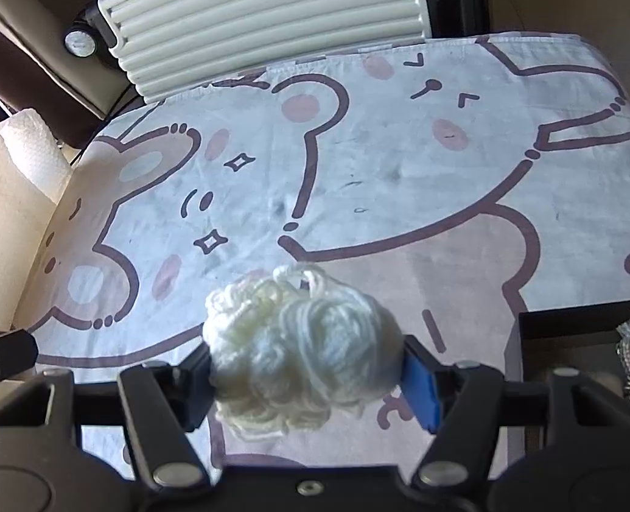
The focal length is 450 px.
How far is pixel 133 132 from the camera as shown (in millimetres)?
574

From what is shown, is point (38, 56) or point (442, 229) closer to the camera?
point (442, 229)

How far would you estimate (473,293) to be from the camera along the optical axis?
320mm

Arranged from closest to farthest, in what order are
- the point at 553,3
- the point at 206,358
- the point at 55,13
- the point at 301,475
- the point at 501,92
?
1. the point at 301,475
2. the point at 206,358
3. the point at 501,92
4. the point at 55,13
5. the point at 553,3

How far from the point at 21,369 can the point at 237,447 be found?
18.7 centimetres

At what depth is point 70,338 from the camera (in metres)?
0.423

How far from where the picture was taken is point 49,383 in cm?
7.9

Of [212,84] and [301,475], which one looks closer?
[301,475]

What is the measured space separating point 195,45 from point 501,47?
1.230 ft

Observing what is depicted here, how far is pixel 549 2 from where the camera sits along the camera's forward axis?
75.0 centimetres

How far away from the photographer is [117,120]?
24.26 inches

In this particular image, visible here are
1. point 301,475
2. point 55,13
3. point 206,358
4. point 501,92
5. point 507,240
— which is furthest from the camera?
point 55,13

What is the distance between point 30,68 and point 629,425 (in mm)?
697

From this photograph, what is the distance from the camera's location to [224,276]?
1.305 ft

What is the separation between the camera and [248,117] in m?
0.509

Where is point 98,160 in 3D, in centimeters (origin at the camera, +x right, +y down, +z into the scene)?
(-30.7, -13.2, 57.9)

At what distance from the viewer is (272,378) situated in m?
0.115

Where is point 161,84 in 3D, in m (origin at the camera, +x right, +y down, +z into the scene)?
(-0.216, -0.238, 0.579)

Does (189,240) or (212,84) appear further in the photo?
(212,84)

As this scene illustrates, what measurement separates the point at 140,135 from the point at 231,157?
174 millimetres

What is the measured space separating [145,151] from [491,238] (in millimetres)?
433

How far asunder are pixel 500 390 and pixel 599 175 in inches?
13.37

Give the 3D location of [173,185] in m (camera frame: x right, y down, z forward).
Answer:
(-0.160, -0.079, 0.491)
